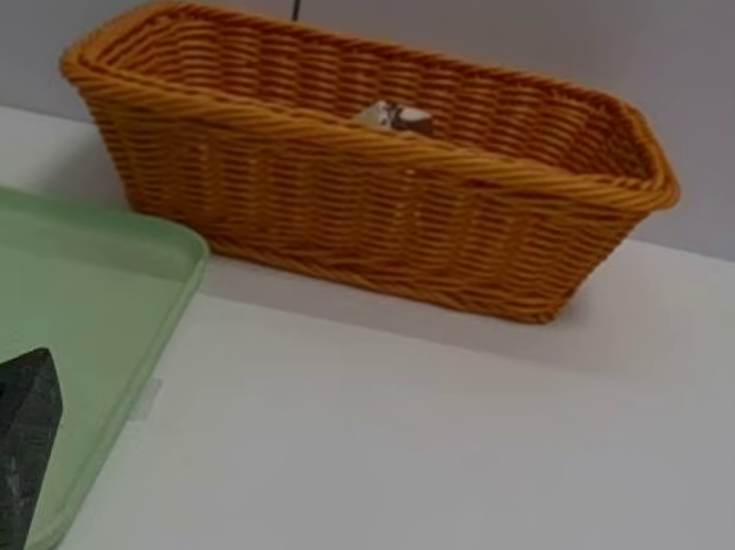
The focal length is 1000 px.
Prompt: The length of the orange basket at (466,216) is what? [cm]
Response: 25.5 cm

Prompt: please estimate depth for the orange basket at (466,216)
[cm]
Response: 45.7 cm

